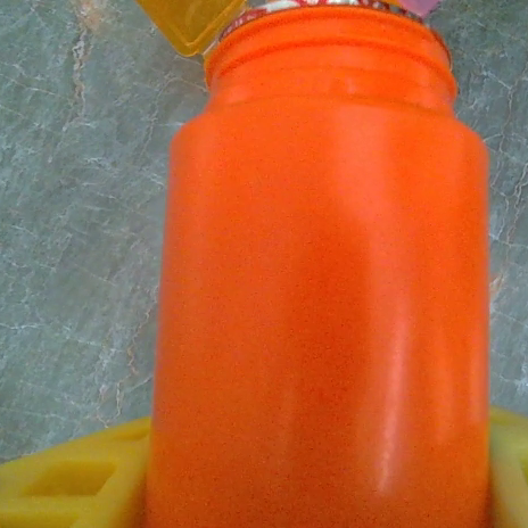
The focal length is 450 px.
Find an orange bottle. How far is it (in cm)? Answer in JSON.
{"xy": [323, 271], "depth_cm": 5.5}
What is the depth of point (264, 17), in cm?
6.2
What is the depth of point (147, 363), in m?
0.149
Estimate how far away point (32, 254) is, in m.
0.144
